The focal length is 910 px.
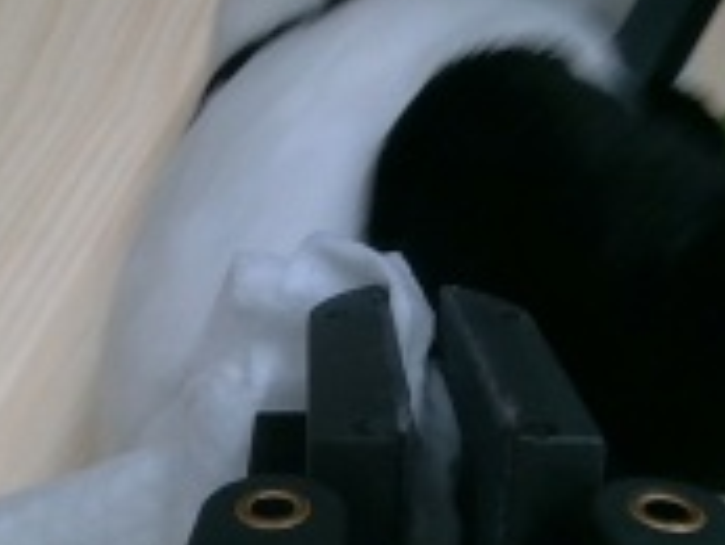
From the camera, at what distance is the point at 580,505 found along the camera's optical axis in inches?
2.90

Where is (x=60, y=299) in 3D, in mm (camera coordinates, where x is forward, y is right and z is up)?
(262, -88, -8)

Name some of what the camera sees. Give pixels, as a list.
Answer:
- white wipe (282, 345)

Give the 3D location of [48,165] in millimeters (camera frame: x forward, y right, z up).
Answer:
(287, -100, 34)

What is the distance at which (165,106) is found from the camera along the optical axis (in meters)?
0.303

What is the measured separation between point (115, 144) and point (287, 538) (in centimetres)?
24.7

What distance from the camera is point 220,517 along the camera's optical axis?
6.8 cm

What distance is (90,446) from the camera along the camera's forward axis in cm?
23.8

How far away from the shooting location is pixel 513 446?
2.89 inches

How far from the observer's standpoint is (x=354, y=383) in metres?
0.082

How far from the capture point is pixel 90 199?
281mm

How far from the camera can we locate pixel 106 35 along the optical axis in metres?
0.318
